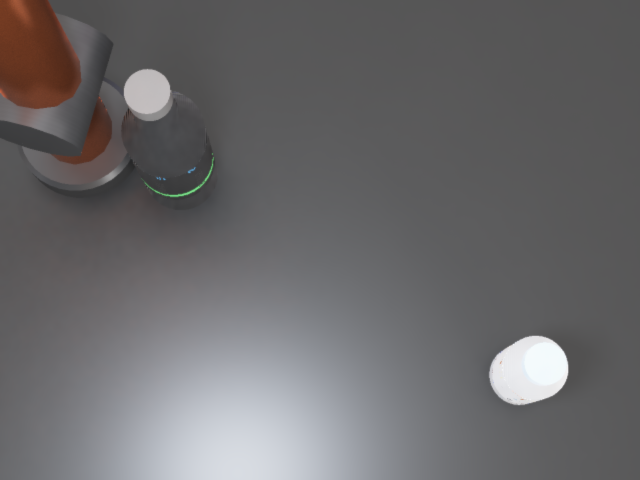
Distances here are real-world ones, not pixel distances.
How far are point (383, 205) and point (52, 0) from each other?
1.084 ft

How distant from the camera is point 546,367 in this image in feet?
2.94

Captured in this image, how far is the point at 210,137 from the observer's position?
1042mm

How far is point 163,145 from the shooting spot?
0.87m

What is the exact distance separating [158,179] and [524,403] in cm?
33.5

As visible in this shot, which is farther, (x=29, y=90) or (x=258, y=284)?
(x=258, y=284)

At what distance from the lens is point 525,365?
0.90 metres

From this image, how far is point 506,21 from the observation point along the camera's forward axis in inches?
41.89

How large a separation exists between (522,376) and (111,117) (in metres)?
0.38

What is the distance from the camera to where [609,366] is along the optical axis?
101.2 centimetres

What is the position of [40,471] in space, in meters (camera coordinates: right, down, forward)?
(-0.221, 0.183, 0.991)

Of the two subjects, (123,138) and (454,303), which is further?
(454,303)

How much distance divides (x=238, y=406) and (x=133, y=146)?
24.1 cm

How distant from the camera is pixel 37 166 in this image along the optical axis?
1.00 meters

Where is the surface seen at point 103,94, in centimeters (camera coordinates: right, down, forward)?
(-17.5, -11.7, 101.2)

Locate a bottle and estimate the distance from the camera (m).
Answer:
[167,142], 0.867 m

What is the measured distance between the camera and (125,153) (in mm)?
1003

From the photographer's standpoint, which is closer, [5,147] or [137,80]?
[137,80]
